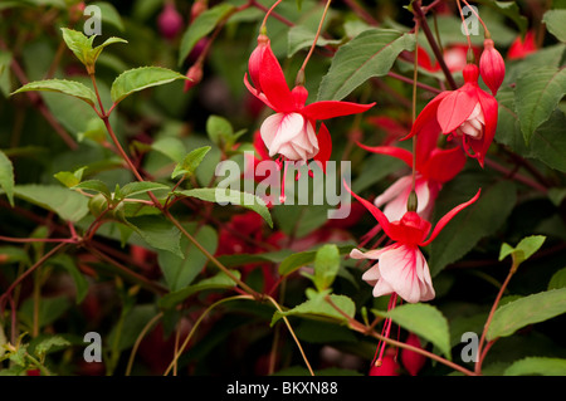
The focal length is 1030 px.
true width of the green stem at [395, 342] (mm): 2
longest side of the pair of leaves at [88, 60] (mm): 74
required jaw opening for the fuchsia flower at [404, 254] (mm): 58
the flower bud at [258, 59] long side (mm): 23
measured depth of the green stem at [395, 342] (mm): 392
